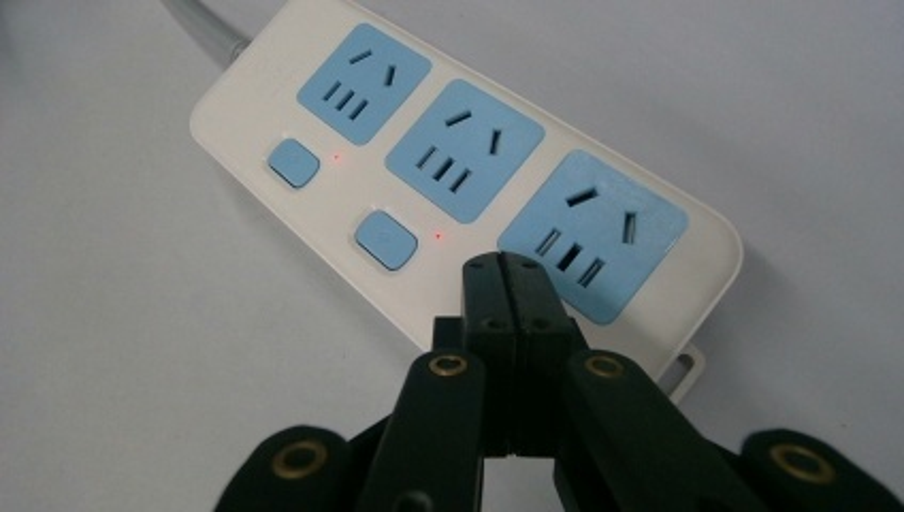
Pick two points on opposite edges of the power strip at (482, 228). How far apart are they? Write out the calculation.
Physical size ≈ 17.3 cm
Endpoints: (223, 78), (698, 354)
Apparent size = √((698 - 223)² + (354 - 78)²) = 549 px
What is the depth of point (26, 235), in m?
0.205
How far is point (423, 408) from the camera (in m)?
0.060
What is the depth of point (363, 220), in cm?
13.0
